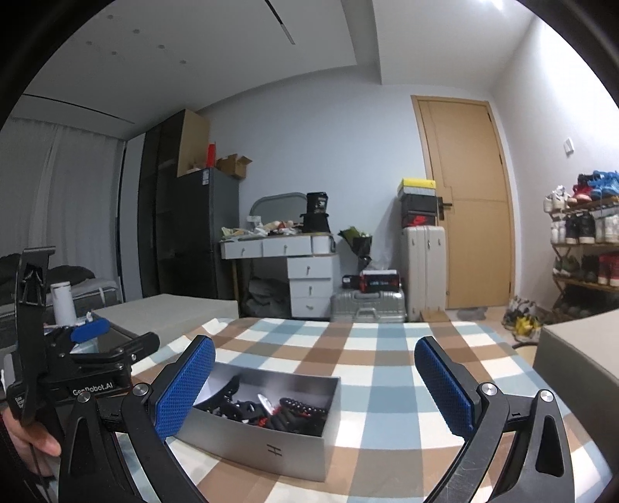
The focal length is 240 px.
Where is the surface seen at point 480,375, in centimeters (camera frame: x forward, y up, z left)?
(27.3, -16.3, -25.0)

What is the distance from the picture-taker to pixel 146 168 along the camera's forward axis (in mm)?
2168

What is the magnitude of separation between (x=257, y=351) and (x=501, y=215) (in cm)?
236.2

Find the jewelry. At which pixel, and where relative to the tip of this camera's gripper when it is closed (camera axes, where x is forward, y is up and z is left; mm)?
(279,410), offset (65, -98, 36)

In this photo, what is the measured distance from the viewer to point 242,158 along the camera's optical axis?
2.172m

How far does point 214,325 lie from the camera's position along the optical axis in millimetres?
569

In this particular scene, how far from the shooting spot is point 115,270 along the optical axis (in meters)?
2.355

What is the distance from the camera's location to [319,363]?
393mm

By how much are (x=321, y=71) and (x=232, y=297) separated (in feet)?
8.589

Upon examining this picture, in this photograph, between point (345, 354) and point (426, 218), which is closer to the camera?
point (345, 354)

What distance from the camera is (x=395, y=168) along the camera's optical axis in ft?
6.381

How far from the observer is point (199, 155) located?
7.477 feet

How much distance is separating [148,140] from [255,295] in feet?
8.026

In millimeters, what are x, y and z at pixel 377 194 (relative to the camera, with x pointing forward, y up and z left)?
(2012, 662, -542)

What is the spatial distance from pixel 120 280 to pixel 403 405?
11.358 ft

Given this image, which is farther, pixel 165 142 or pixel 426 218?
pixel 165 142

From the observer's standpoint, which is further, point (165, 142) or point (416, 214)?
point (165, 142)

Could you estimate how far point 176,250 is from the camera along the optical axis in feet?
6.762
